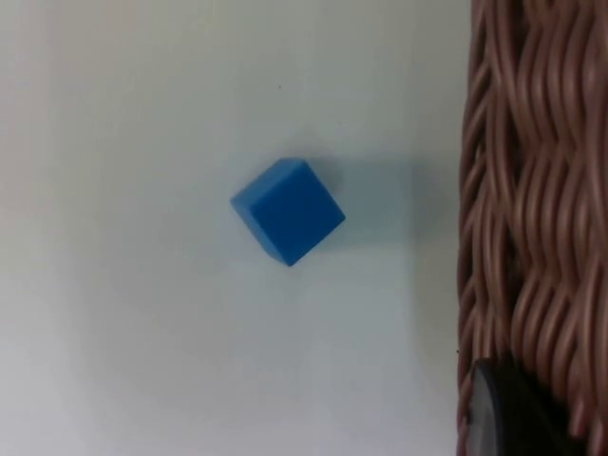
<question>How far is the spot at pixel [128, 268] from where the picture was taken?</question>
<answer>232 millimetres.</answer>
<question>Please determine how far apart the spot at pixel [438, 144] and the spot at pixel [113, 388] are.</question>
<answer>178 millimetres.</answer>
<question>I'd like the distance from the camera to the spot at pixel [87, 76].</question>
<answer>217 millimetres.</answer>
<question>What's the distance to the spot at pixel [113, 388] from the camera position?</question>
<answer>236 millimetres.</answer>
